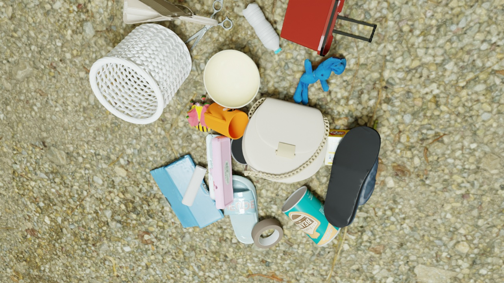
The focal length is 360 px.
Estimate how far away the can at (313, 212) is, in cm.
103.2
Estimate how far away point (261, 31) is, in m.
0.890
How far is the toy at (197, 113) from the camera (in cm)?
103.4
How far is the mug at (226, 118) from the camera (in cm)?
96.7
